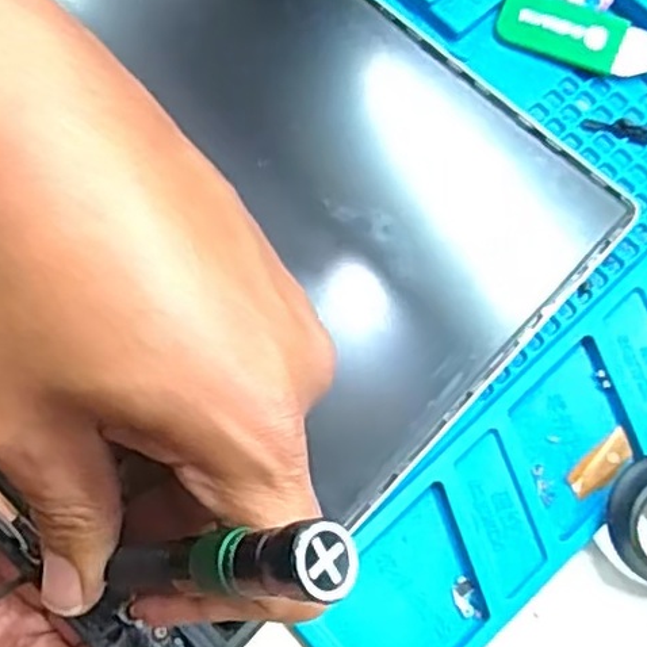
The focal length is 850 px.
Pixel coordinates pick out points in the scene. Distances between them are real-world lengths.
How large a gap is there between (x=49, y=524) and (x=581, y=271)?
19.2cm

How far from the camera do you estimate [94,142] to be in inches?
6.84

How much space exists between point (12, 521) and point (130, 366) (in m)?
0.121

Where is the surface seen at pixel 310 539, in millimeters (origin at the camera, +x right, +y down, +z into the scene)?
(-3, 40, 156)

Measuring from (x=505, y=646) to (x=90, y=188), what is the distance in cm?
19.1

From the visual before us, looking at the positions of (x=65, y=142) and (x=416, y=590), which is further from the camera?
(x=416, y=590)

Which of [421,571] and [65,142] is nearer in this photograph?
[65,142]

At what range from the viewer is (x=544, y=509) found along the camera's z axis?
27.5 cm

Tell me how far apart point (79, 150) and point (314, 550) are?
0.306 feet

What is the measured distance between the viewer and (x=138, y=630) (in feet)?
0.823

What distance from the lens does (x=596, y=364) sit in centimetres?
29.1

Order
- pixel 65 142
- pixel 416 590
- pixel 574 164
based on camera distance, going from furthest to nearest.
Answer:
pixel 574 164
pixel 416 590
pixel 65 142

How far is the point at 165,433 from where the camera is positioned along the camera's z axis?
17.6 centimetres

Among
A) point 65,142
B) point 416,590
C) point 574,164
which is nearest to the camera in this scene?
point 65,142

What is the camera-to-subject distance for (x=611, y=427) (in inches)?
11.29

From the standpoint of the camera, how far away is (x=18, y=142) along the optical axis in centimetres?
17.0

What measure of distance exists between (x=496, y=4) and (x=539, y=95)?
0.127ft

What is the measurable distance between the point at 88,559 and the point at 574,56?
246 mm

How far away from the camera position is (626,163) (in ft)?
1.033

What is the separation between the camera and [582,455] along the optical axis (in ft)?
0.926

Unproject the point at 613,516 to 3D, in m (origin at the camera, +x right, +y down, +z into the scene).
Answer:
(0.089, 0.060, 0.270)

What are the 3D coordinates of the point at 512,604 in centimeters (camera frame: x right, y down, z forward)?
(5.7, 8.6, 26.4)
